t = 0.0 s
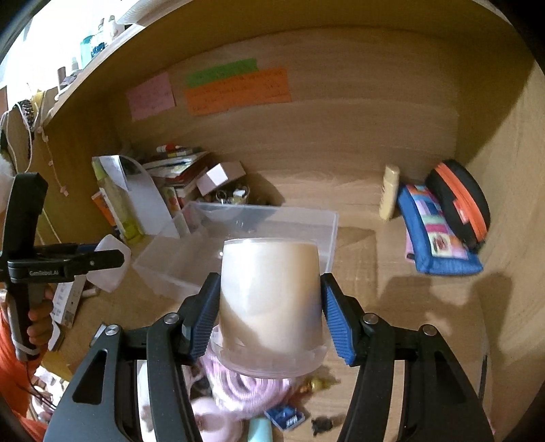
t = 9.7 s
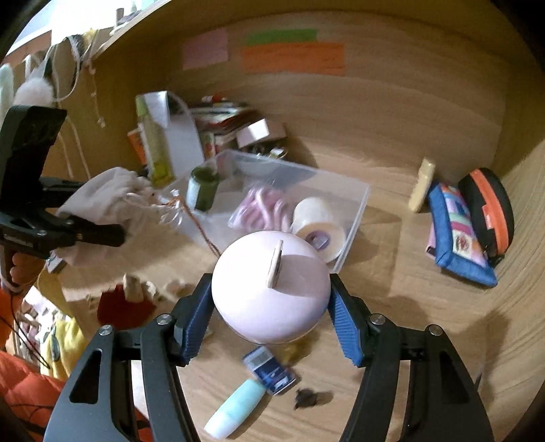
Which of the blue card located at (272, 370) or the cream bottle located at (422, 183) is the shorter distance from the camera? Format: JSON {"estimate": "blue card"}
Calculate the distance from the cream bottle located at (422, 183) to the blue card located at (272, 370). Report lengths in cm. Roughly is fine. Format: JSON {"estimate_cm": 35}
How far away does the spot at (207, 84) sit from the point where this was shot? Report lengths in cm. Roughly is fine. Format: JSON {"estimate_cm": 40}
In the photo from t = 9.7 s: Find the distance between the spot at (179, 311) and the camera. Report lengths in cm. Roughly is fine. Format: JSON {"estimate_cm": 8}
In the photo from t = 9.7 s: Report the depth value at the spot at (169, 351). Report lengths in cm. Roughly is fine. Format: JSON {"estimate_cm": 6}
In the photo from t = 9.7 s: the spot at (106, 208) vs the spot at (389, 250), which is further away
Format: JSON {"estimate": "spot at (389, 250)"}
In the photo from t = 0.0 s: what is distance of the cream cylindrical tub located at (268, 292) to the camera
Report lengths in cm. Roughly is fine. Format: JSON {"estimate_cm": 8}
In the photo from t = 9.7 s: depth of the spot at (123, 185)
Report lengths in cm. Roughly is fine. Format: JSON {"estimate_cm": 13}
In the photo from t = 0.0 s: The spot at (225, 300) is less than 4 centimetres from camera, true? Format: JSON {"estimate": false}
